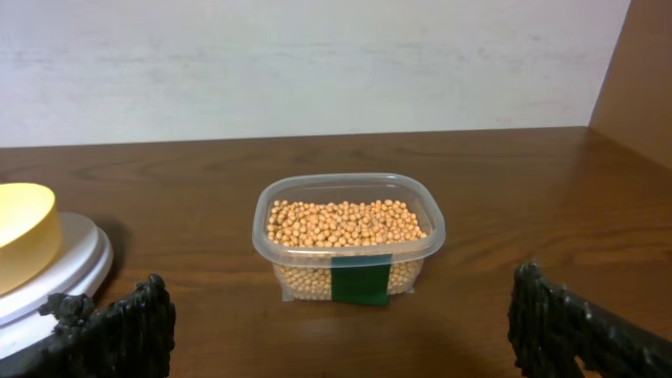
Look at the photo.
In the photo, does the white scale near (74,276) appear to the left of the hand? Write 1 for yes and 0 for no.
1
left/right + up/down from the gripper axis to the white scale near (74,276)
Left: 217 millimeters, down: 114 millimeters.
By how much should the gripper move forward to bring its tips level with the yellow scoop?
172 millimeters.
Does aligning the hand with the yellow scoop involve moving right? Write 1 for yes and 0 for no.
0
